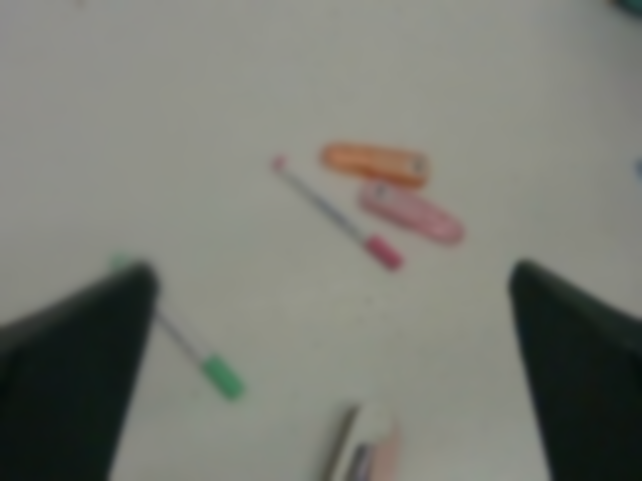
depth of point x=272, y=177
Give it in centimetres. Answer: 44.9
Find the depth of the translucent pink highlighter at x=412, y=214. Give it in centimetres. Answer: 44.8
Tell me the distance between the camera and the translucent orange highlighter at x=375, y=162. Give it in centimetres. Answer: 45.5
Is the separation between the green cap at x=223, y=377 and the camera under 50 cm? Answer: yes
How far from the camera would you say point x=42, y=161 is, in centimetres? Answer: 42.0
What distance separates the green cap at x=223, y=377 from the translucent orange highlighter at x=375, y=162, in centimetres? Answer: 19.3
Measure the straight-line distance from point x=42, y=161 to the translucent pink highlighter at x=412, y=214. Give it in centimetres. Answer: 26.7
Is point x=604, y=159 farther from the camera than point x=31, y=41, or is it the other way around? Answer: point x=604, y=159
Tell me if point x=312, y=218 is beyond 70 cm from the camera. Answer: no
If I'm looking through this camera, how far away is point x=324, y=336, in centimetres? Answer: 42.0
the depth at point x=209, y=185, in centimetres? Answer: 43.7
